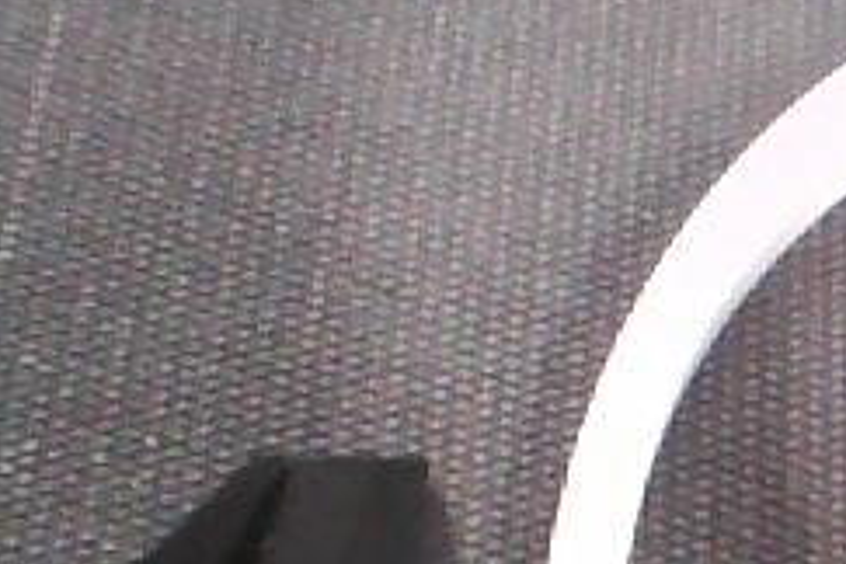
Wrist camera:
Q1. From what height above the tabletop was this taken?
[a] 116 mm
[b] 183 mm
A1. [b]

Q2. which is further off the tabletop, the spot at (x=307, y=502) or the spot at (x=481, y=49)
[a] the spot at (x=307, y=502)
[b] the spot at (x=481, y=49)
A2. [a]

